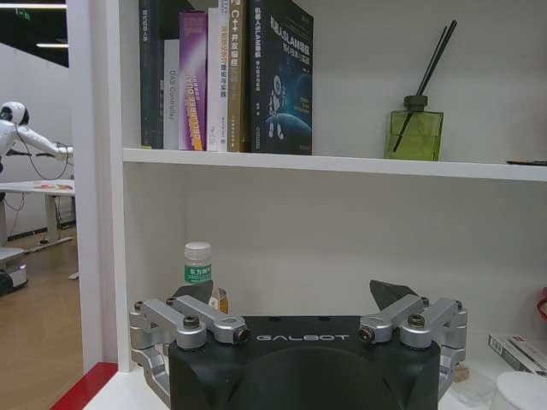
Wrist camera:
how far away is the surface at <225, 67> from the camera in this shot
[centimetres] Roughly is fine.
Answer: ~46cm
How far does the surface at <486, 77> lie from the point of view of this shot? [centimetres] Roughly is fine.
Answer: ~59cm
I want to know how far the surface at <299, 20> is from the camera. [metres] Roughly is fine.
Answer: ~0.56m
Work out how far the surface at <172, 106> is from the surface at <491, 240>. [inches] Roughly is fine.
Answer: ~24in
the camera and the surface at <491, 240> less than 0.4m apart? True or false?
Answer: False
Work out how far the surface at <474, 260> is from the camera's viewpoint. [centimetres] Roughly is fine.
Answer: ~64cm
